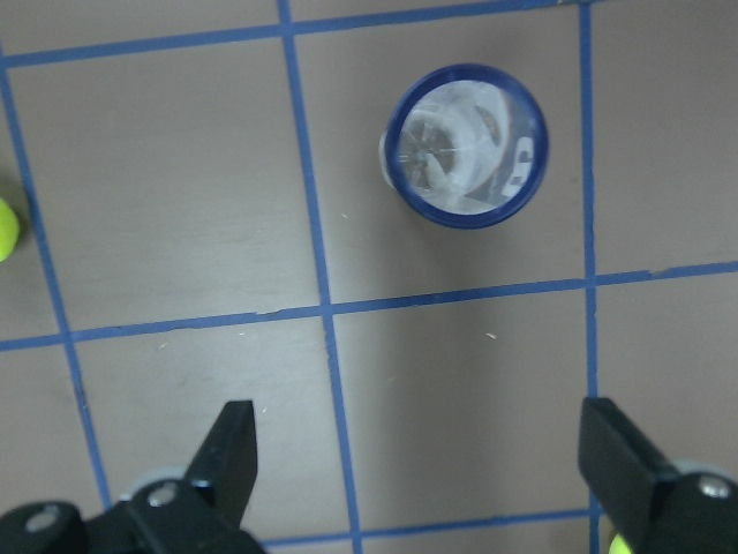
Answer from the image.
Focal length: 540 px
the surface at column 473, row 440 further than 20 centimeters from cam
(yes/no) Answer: Yes.
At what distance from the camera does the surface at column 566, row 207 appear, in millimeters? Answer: Roughly 466 millimeters.
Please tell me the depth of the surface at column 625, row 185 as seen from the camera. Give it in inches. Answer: Roughly 18.2 inches.
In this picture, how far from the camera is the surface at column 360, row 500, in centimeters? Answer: Roughly 52.5 centimeters.
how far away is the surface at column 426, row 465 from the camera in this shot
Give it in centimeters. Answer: Roughly 51.7 centimeters.
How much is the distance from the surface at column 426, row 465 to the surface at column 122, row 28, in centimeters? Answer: Roughly 46.3 centimeters.
